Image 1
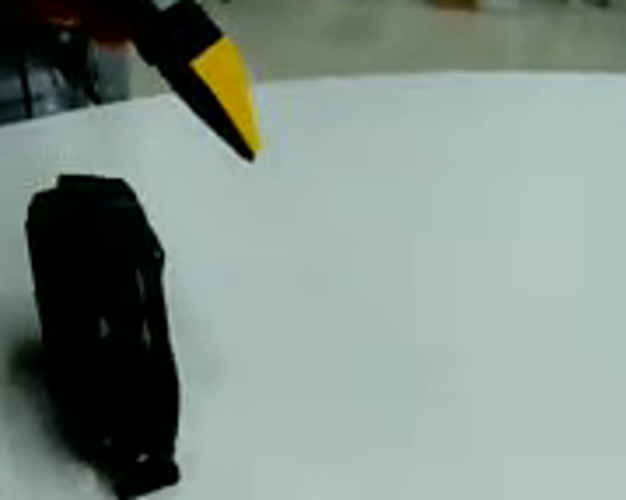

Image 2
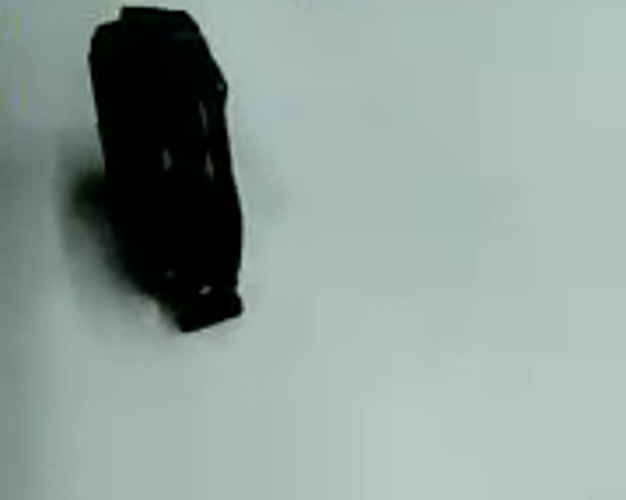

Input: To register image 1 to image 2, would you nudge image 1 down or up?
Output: Up
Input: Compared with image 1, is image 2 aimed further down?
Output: Yes
